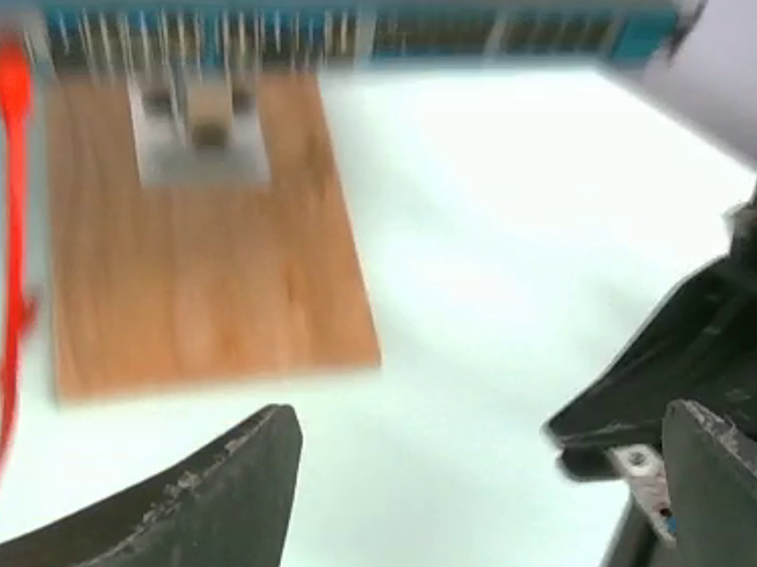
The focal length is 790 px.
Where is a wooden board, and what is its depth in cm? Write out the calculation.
Location: (184, 283)
Endpoints: (50, 241), (351, 231)
Apparent span = √((351 − 50)² + (241 − 231)²) = 301 px
Physical span ≈ 21.7 cm
Depth = focal length × physical span / apparent span = 790 × 21.7 / 301 = 57.0 cm
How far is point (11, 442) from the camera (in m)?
0.49
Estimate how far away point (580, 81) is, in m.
0.84
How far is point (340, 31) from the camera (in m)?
0.34
